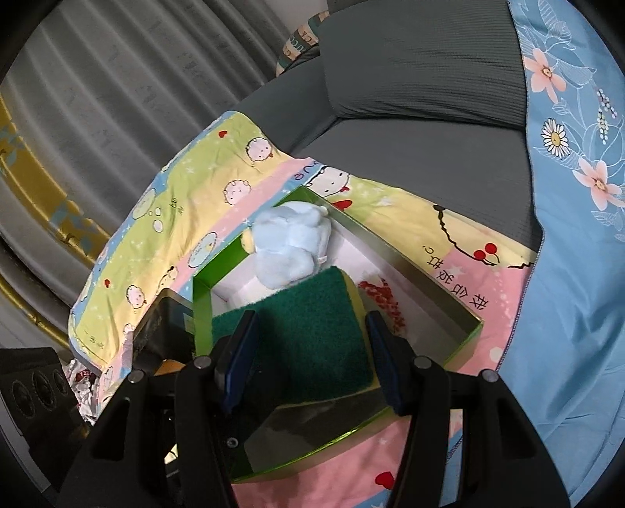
Quick one: depth of the sponge at (301, 332)? [centimeters]
around 11 centimetres
Could you estimate how far the point at (402, 142) is from the camera? [centimeters]
around 41 centimetres
Need to know the nearer one: the plush at (289, 246) or the point at (311, 397).
the point at (311, 397)
Which of the point at (513, 296) and the point at (336, 331) is at the greater distance from the camera?
the point at (513, 296)
Camera distance of the point at (180, 290)? [centimeters]
around 47 centimetres
From this vantage point, how far off is the point at (514, 270)? [centimeters]
around 17 centimetres
